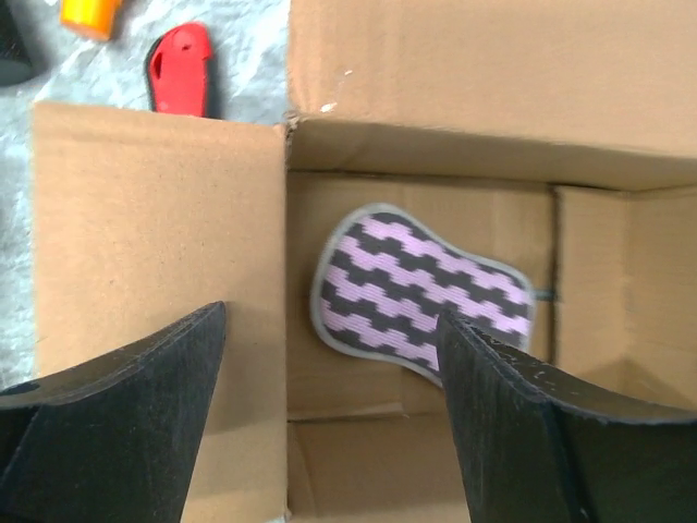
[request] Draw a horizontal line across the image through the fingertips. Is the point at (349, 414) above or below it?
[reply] below
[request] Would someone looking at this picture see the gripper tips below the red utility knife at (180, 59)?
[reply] yes
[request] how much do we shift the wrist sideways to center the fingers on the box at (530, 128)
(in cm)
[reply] 8.9 cm to the right
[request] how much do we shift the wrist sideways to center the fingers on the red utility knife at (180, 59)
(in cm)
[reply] 9.3 cm to the left
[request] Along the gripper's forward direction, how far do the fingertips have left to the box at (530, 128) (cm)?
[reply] 9.2 cm
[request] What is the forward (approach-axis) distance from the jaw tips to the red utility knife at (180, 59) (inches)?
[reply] 6.5 in
